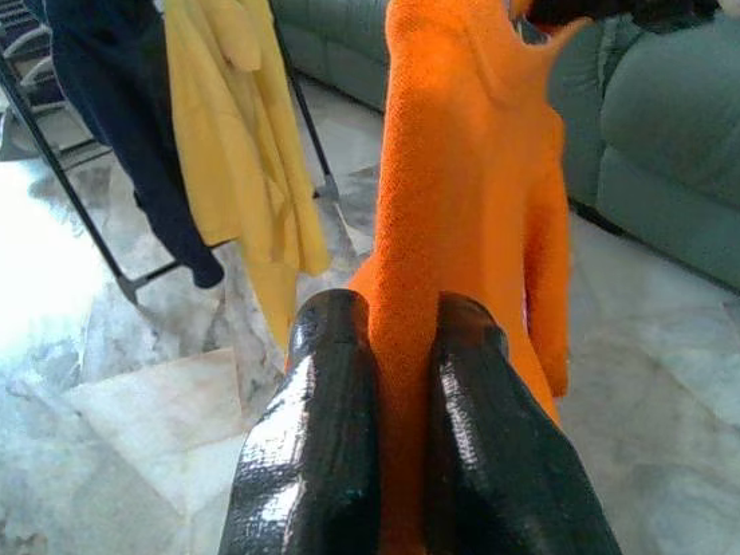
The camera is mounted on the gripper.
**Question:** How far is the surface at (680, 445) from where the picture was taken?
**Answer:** 88.8 cm

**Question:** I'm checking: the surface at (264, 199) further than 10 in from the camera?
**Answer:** yes

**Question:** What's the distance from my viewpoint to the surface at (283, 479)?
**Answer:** 5.8 cm

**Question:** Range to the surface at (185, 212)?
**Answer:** 64.0 cm

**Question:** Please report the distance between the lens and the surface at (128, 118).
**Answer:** 54.2 cm

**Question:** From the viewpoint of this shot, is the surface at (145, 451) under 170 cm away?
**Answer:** yes

